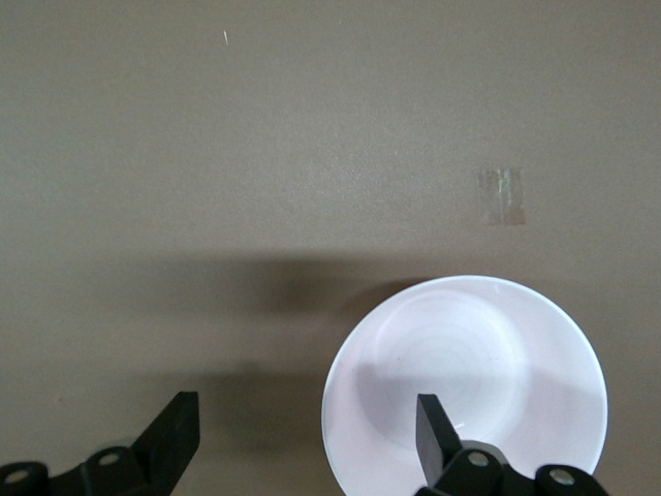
How far off is the surface at (475, 91) from the surface at (283, 169) (cm)? Roughly is fine. Just the number. 10
Report the point-to-point distance between the surface at (75, 148) and the surface at (466, 32). [cm] Roughly is fine. Just the number. 20
What's the camera depth reading for the surface at (283, 169) (cm)? Roughly is fine. Just the number. 20
So how far is the surface at (59, 374) from the surface at (480, 27) (cm)? Roughly is fine. Just the number. 28
Along the viewing direction, how far away is the surface at (375, 42) (cm)? Roughly is fine. Just the number. 20
What depth does the camera see the surface at (466, 32) at (cm)? Roughly is fine. Just the number. 20
Depth reading at the surface at (475, 91) (cm)? Roughly is fine. Just the number. 20
How far from the camera would you say the surface at (480, 27) is (cm)? Roughly is fine. Just the number. 20
